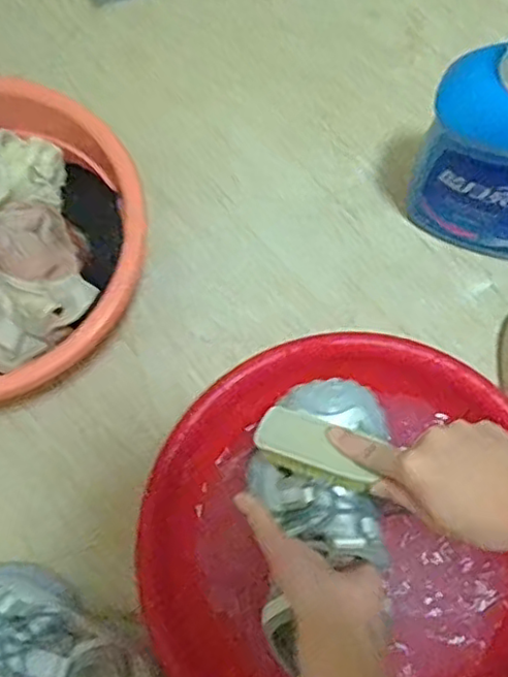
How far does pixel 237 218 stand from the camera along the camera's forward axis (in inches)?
30.79

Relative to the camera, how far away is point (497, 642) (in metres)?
0.562

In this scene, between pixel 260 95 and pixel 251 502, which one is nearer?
pixel 251 502

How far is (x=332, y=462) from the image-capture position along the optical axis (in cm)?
46.8

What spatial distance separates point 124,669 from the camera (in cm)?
58.5

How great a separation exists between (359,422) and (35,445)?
393 millimetres

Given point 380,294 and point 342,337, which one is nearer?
point 342,337

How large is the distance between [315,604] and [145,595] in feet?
0.635

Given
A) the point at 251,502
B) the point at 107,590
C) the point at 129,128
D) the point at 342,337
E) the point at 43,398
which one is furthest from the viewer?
the point at 129,128

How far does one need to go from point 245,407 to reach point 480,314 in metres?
0.300

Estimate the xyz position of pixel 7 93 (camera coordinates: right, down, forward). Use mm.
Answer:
(-248, -248, 706)

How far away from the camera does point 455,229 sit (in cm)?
71.9

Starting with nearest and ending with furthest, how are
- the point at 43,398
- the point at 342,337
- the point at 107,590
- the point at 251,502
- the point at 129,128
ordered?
the point at 251,502 < the point at 342,337 < the point at 107,590 < the point at 43,398 < the point at 129,128

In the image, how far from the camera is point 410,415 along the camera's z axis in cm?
63.6

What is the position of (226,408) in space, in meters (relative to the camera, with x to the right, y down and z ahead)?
(-0.025, 0.065, 0.617)

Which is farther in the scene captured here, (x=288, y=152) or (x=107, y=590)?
(x=288, y=152)

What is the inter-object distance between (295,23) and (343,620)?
2.378 feet

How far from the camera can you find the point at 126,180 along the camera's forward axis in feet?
2.246

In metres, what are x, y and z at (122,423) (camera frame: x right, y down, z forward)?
(-0.142, 0.094, 0.734)

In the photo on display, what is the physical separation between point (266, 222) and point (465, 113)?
271mm

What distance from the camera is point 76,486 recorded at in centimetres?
71.9

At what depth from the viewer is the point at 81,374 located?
0.742 metres

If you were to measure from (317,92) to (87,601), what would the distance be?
2.083 ft
